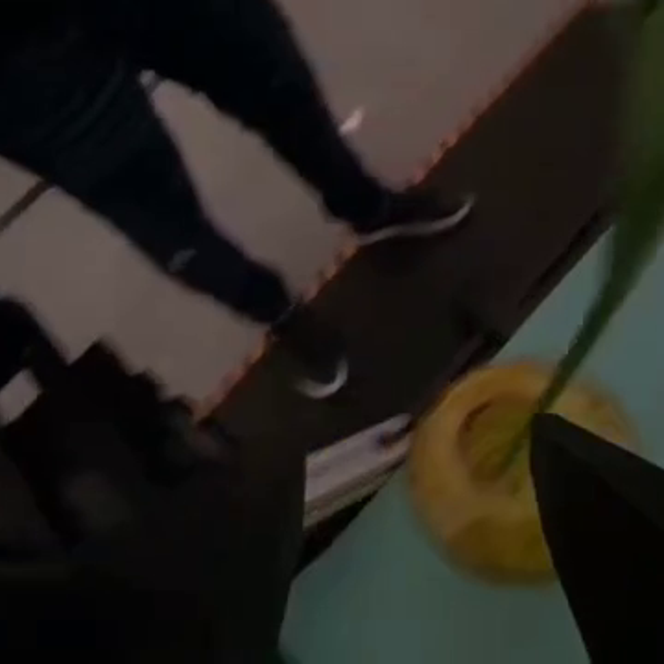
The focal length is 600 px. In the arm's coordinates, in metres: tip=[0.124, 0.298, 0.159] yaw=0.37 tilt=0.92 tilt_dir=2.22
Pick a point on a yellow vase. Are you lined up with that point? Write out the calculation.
Yellow vase: pixel (474, 500)
Spot straight below the gripper: (496, 524)
Gap right in the image ≈ -0.005 m
Gap up in the image ≈ 0.006 m
Image right, in the arm's axes = (cos(yaw), sin(yaw)) = (cos(0.37), sin(0.37)) = (0.932, 0.362)
Image up, in the arm's axes = (-sin(yaw), cos(yaw)) = (-0.362, 0.932)
Move = gap right · image right + gap up · image up = -0.005 · (0.932, 0.362) + 0.006 · (-0.362, 0.932) = (-0.007, 0.004) m
New position = tip + move = (0.124, 0.298) + (-0.007, 0.004) = (0.117, 0.302) m
Length of the move = √((-0.007)² + 0.004²) = 0.008 m
Lined up (within 0.02 m)? 0.008 < 0.02, so yes
